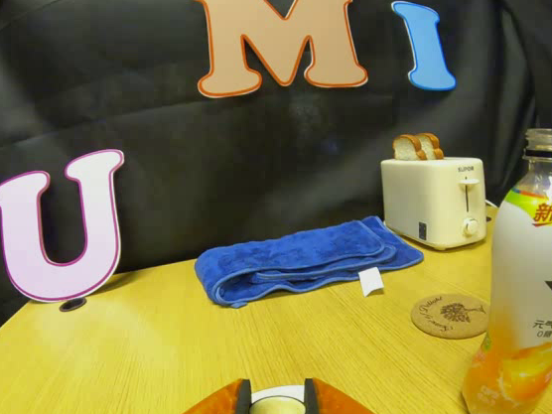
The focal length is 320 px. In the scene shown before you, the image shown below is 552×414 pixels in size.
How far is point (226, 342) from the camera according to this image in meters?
0.318

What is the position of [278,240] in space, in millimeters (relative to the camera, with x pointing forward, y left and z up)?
(585, -5, -71)

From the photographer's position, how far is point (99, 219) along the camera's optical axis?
553 millimetres

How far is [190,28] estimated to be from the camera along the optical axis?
1.729ft

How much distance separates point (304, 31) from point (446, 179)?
439 millimetres

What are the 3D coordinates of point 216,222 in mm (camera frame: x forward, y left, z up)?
(666, 125, -37)

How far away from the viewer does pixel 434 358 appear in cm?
22.7

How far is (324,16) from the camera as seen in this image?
579mm

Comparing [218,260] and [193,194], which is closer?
[218,260]

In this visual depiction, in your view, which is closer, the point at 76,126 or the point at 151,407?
the point at 151,407

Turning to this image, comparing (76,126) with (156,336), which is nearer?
(156,336)

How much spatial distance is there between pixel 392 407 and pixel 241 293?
0.942 feet

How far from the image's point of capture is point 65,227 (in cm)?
56.9

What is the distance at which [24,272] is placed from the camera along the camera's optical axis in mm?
488

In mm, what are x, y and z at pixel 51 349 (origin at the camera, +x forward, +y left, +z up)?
(308, 306, -204)

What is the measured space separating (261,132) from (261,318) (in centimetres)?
41.9

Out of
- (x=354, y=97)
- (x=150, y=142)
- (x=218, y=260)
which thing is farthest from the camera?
(x=354, y=97)

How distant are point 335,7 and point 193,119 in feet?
1.421

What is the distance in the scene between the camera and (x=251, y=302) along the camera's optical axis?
41.9 cm

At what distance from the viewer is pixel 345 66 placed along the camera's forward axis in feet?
2.062

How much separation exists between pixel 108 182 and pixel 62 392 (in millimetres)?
457

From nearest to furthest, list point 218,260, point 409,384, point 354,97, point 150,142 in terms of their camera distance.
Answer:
point 409,384
point 218,260
point 150,142
point 354,97

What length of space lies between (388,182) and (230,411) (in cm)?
62.4
